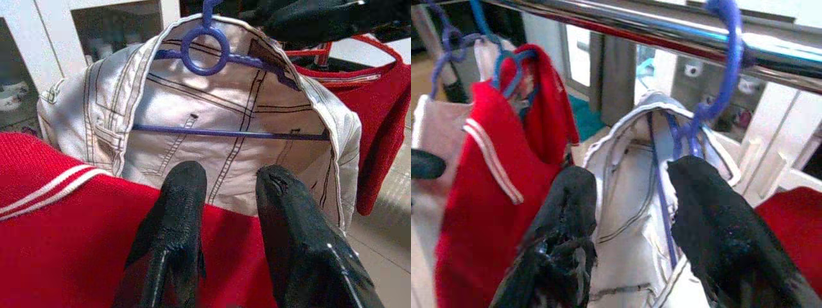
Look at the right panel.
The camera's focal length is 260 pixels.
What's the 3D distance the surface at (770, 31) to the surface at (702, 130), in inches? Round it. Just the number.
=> 2
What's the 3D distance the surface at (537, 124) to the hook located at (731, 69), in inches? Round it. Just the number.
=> 13
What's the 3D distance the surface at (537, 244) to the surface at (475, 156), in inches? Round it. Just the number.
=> 7
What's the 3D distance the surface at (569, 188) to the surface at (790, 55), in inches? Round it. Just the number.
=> 4
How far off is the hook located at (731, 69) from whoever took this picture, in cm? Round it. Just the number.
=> 11
